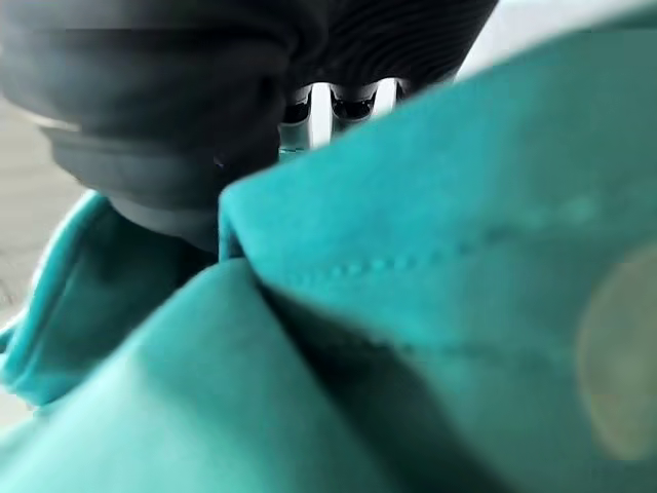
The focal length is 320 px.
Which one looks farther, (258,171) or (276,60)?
(258,171)

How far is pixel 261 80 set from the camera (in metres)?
0.06

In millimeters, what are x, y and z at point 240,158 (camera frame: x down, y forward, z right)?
(-21, 67, -15)

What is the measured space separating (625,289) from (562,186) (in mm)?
15

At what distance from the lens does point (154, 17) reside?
0.127ft

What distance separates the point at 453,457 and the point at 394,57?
78 mm

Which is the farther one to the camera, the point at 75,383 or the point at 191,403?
the point at 75,383

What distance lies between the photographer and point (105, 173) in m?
0.06

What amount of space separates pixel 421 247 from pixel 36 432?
0.225 ft

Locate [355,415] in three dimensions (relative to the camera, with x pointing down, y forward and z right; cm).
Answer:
(2.4, 5.1, 0.7)

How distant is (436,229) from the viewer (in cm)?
4.4

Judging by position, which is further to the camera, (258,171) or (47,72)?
(258,171)

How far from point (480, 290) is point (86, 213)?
0.08m

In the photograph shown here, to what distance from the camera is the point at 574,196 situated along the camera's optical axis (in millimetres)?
40

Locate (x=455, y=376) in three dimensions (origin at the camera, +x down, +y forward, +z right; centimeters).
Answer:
(1.6, 4.5, 2.0)

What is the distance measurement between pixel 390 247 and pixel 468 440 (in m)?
0.03

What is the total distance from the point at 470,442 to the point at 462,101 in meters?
0.05

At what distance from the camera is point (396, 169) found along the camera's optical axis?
0.144 feet

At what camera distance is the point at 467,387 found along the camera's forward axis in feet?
0.15

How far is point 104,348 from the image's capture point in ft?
0.26

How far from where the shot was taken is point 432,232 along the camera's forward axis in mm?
44
